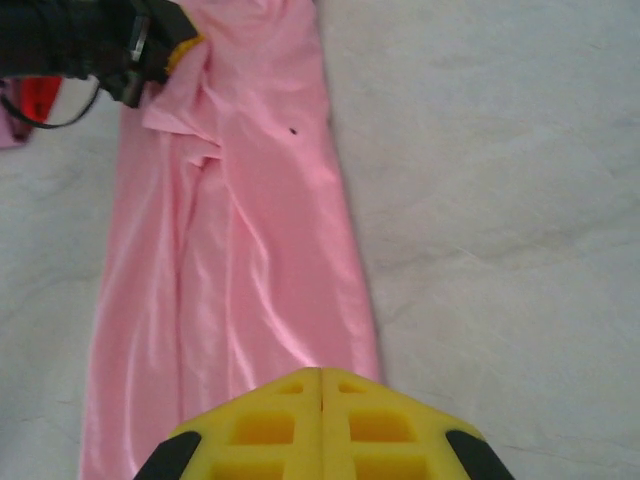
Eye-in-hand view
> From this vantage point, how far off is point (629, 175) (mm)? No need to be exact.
227mm, roughly.
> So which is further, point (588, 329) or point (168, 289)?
Looks like point (168, 289).
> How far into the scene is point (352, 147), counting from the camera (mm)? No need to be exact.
About 301mm from the camera.
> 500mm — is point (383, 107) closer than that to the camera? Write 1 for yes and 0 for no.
1
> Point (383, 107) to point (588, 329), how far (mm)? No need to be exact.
Just about 201mm.
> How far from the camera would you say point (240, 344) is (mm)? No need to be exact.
It's about 278mm away.
